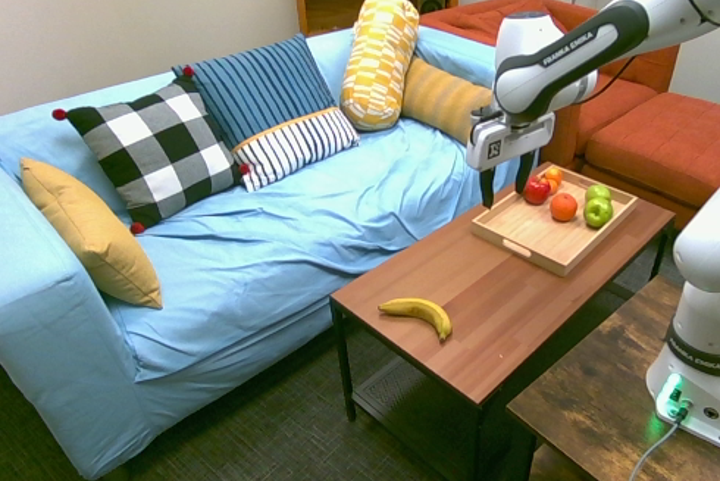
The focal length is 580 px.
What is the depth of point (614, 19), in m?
0.735
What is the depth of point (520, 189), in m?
1.152
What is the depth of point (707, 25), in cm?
72.5
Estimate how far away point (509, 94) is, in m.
0.857
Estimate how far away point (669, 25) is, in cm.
72.6
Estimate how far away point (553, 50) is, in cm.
79.9
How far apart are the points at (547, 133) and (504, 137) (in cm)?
12.0
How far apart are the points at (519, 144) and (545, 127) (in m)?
0.073
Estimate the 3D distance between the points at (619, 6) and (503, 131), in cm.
32.5
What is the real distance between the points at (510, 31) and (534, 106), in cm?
15.9
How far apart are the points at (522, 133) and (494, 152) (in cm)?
7.5
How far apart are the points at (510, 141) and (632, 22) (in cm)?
35.2
